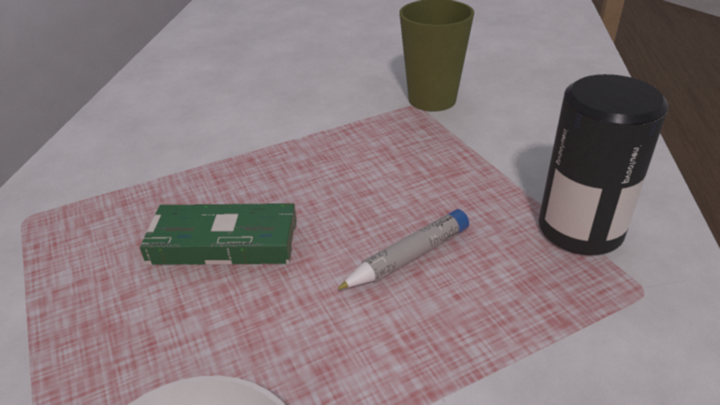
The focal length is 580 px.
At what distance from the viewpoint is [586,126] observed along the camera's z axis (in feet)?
1.248

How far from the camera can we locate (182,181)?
538 mm

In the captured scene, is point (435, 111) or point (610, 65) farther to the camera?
point (610, 65)

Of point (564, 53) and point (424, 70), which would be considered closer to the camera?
point (424, 70)

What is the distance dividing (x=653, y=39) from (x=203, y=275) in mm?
2567

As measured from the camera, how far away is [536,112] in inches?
24.17

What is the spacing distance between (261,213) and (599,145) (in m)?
0.255

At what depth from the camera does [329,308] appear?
1.343 feet

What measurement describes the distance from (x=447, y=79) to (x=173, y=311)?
355mm

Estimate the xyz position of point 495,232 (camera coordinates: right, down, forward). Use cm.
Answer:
(10.9, 2.4, 46.7)

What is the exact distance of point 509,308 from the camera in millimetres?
404

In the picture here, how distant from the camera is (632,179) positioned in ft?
1.301

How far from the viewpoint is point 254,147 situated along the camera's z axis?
1.901ft

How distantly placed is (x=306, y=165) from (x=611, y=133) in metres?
0.277

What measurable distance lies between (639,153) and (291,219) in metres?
0.254

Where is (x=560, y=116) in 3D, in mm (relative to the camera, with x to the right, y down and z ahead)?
(141, -61, 407)

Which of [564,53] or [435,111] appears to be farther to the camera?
[564,53]

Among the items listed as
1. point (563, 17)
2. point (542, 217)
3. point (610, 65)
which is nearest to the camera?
point (542, 217)

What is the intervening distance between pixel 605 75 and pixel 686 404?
0.724ft

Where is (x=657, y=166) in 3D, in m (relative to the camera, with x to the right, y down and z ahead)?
(0.272, -0.033, 0.530)

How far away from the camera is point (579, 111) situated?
38.0 cm

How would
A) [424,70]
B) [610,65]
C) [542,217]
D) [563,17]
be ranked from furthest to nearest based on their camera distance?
[563,17], [610,65], [424,70], [542,217]

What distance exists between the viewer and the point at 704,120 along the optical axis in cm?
195.1
